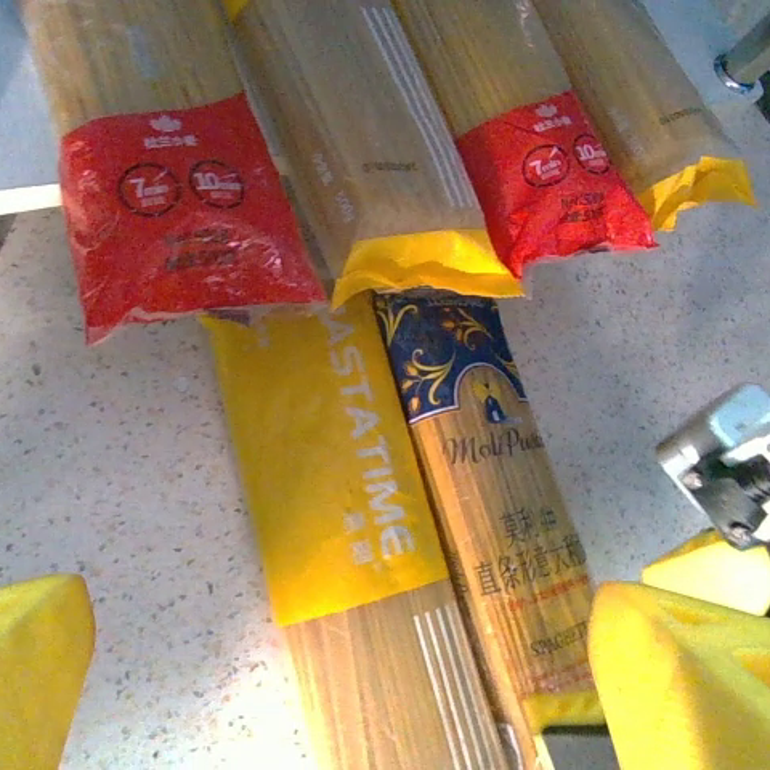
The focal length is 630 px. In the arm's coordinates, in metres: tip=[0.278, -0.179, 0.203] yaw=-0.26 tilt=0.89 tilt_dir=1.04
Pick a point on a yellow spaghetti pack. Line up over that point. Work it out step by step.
Yellow spaghetti pack: at (389, 204)
Going straight down, the gripper lands at: (197, 624)
Offset right in the image ~ 0.051 m
Offset up in the image ~ 0.154 m
Image right, in the arm's axes = (cos(yaw), sin(yaw)) = (cos(-0.26), sin(-0.26)) = (0.966, -0.257)
Image up, in the arm's axes = (-sin(yaw), cos(yaw)) = (0.257, 0.966)
Move = offset right * image right + offset up * image up = 0.051 * (0.966, -0.257) + 0.154 * (0.257, 0.966) = (0.089, 0.136) m
Goal = tip + move = (0.278, -0.179) + (0.089, 0.136) = (0.367, -0.043) m
Distance to move = sqrt(0.089**2 + 0.136**2) = 0.163 m
Lined up to begin with (within 0.02 m)? 0.163 >= 0.02, so no
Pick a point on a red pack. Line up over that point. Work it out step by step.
Red pack: at (182, 225)
Going straight down, the gripper lands at: (197, 624)
Offset right in the image ~ -0.027 m
Offset up in the image ~ 0.128 m
Image right, in the arm's axes = (cos(yaw), sin(yaw)) = (cos(-0.26), sin(-0.26)) = (0.966, -0.257)
Image up, in the arm's axes = (-sin(yaw), cos(yaw)) = (0.257, 0.966)
Move = offset right * image right + offset up * image up = -0.027 * (0.966, -0.257) + 0.128 * (0.257, 0.966) = (0.007, 0.131) m
Goal = tip + move = (0.278, -0.179) + (0.007, 0.131) = (0.285, -0.048) m
Distance to move = sqrt(0.007**2 + 0.131**2) = 0.131 m
Lined up to begin with (within 0.02 m)? 0.131 >= 0.02, so no
